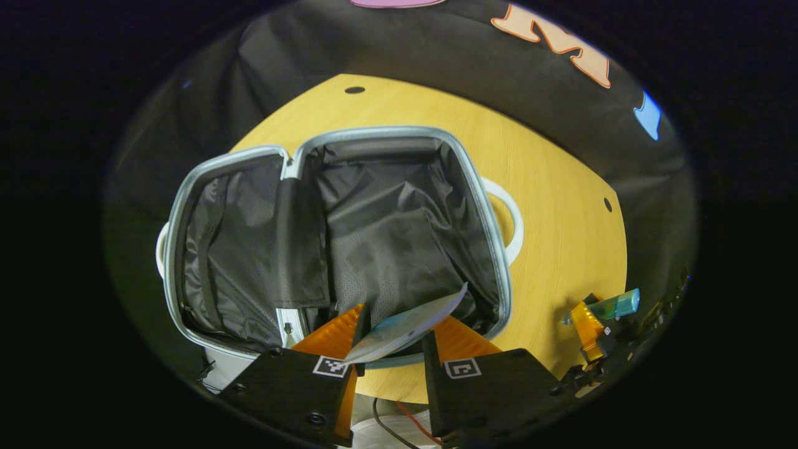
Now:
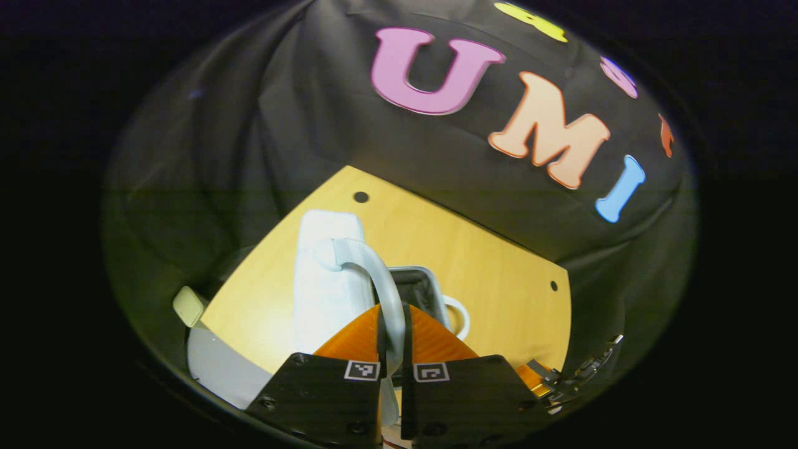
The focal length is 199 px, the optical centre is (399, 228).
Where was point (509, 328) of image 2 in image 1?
[569, 247]
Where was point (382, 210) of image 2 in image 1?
[380, 97]
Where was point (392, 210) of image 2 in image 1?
[393, 97]
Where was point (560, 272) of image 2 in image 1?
[610, 191]
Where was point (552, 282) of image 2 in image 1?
[605, 199]
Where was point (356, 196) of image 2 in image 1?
[349, 90]
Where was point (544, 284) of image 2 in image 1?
[598, 199]
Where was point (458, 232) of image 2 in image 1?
[484, 121]
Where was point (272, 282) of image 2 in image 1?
hidden
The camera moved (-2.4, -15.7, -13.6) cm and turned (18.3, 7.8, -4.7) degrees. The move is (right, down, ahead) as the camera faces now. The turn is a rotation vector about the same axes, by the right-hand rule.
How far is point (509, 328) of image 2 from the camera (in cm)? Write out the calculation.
Match in image 1: (569, 247)
Lens distortion: too large to triangulate
Depth ≈ 42.9 cm
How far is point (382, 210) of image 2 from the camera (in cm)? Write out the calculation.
Match in image 1: (380, 97)
Lens distortion: too large to triangulate
Depth ≈ 60.6 cm
